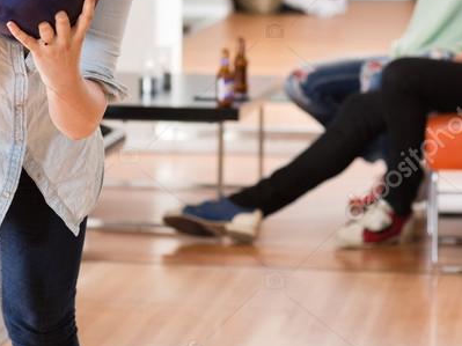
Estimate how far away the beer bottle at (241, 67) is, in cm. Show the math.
Edge pixels: (241, 36), (241, 99)
True size ≈ 20.6 cm
Apparent size = 99 - 36 = 63 px
Focal length ≈ 1660 px
Distance from the camera = focal length × true size / apparent size = 1660 × 20.6 / 63 = 542.8 cm
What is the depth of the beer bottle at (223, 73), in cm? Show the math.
Edge pixels: (224, 47), (224, 106)
True size ≈ 18.6 cm
Apparent size = 106 - 47 = 59 px
Distance from the camera = focal length × true size / apparent size = 1660 × 18.6 / 59 = 523.3 cm
